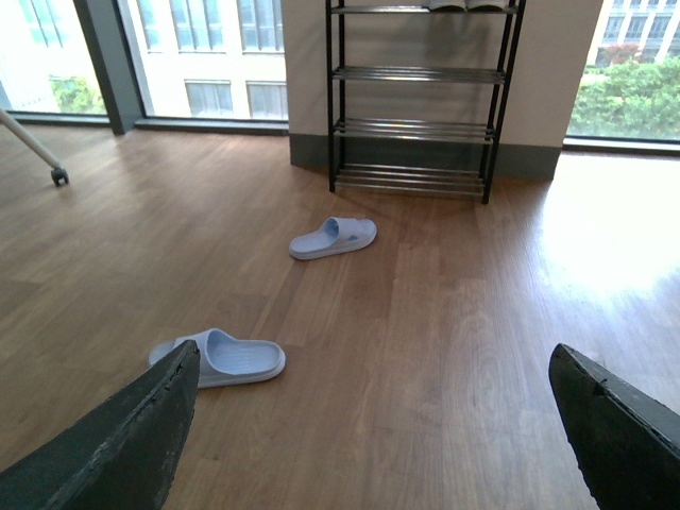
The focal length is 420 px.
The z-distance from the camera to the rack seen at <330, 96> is 129.7cm.
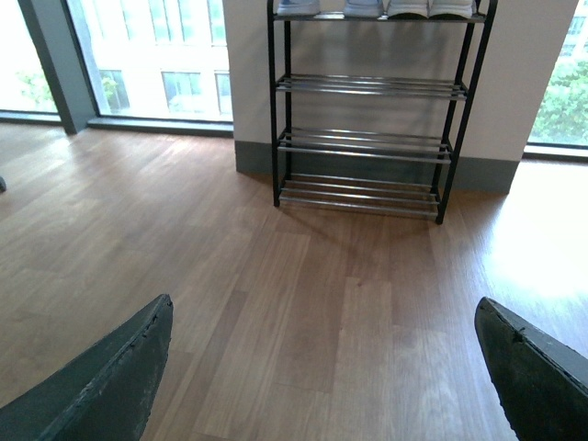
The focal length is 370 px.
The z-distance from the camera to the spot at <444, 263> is 91.1cm.
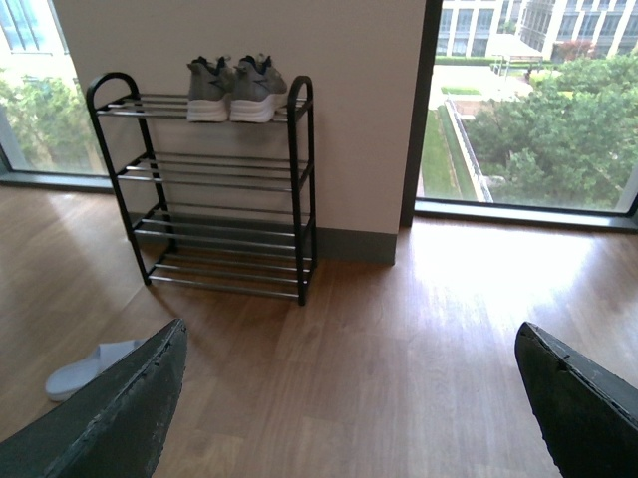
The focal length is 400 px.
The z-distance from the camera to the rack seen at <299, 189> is 96.4cm.
